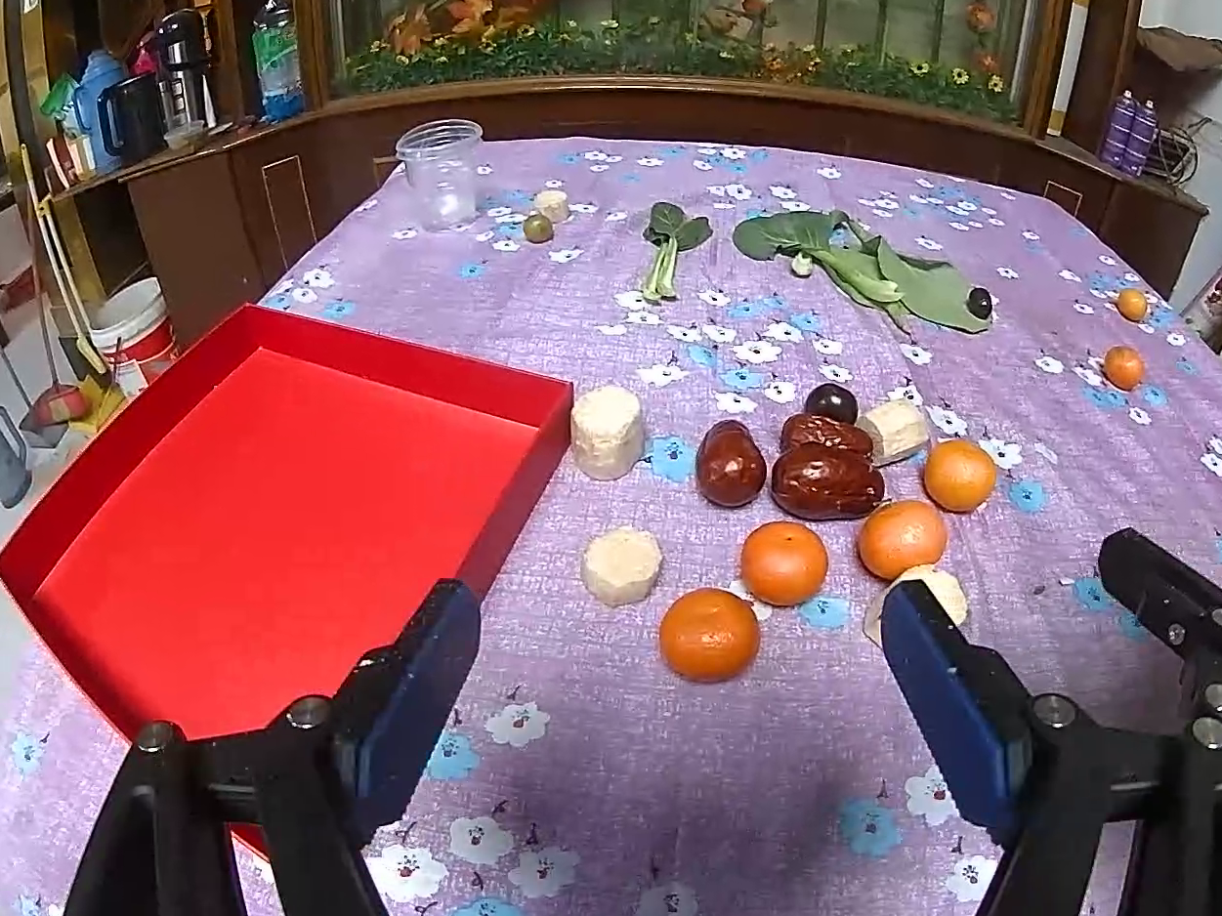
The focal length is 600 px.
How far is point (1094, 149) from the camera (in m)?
1.241
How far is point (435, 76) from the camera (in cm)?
115.0
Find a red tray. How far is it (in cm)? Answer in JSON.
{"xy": [269, 513], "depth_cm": 23.4}
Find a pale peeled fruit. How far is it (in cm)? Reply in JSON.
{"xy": [621, 565], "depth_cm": 22.2}
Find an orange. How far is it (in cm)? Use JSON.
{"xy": [708, 636], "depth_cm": 19.2}
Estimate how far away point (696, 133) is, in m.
1.251
